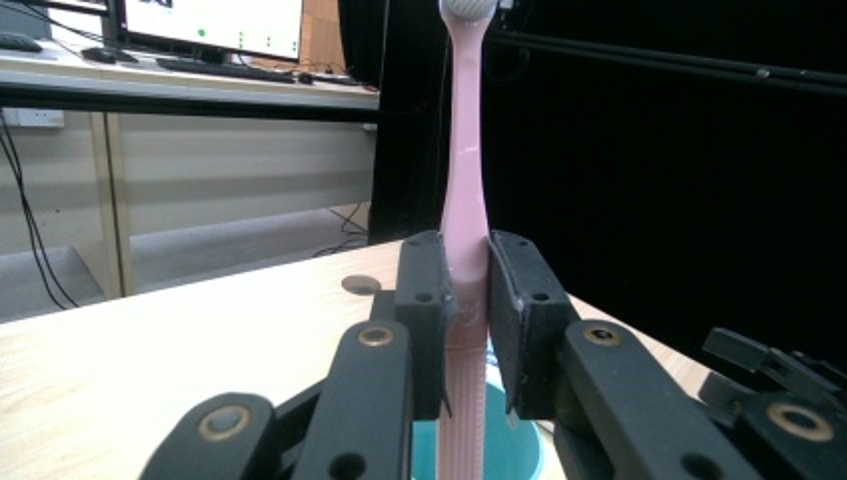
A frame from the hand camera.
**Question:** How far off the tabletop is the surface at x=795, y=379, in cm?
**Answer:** 8.6 cm

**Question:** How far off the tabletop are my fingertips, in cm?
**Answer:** 21.0 cm

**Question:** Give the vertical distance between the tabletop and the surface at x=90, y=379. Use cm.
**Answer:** 0.0 cm

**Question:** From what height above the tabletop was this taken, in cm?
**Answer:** 25.6 cm

